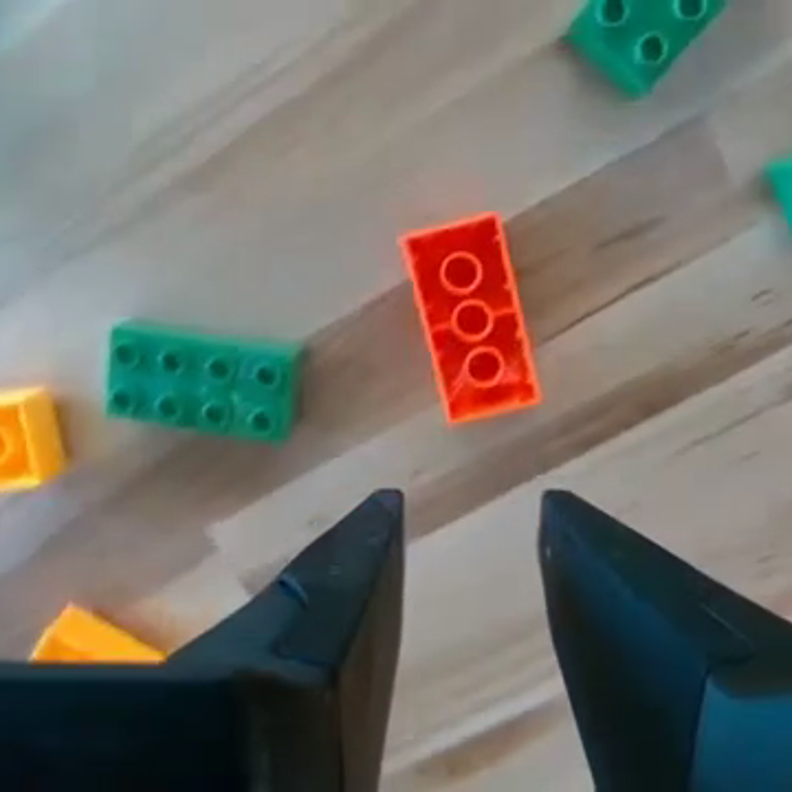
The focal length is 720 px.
What vertical jog, in the gripper frame, puts the fingertips in line with the red studded brick near (x=467, y=315)? In millimetres, please. Answer in a sentence. -> You need 2 mm up.
